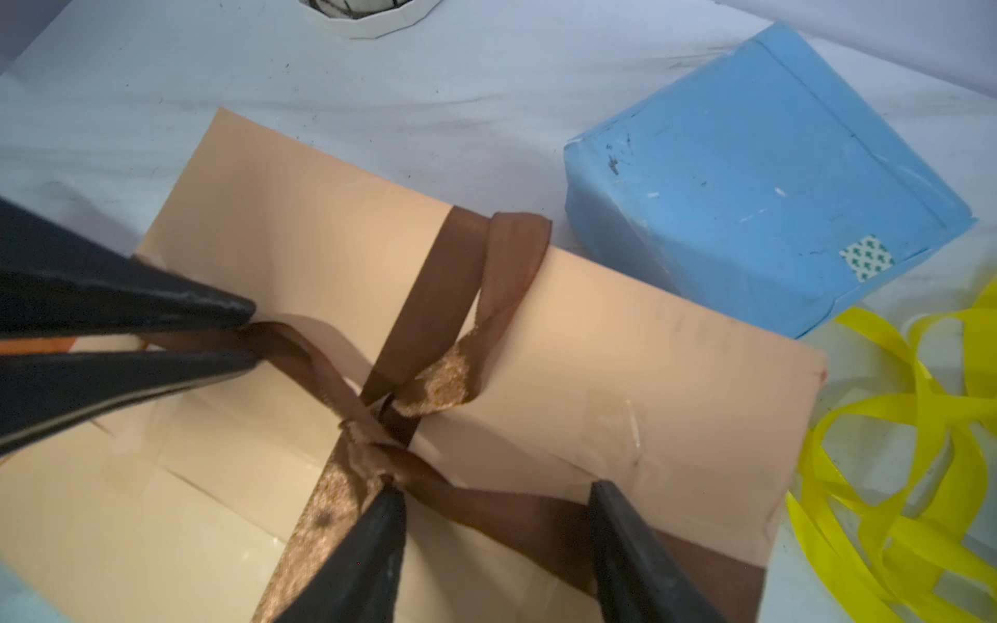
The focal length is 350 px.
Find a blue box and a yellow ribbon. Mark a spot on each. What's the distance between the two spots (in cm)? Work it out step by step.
Blue box: at (755, 178), depth ≈ 17.0 cm
Yellow ribbon: at (906, 403), depth ≈ 19.7 cm
Difference in the image plane ≈ 15.2 cm
Depth difference = 19.7 - 17.0 = 2.7 cm
Straight-line distance = √(difference in the image plane² + depth difference²) = √(15.2² + 2.7²) = 15.4 cm
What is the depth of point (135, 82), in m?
0.344
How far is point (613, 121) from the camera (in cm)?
18.8
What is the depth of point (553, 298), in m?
0.109
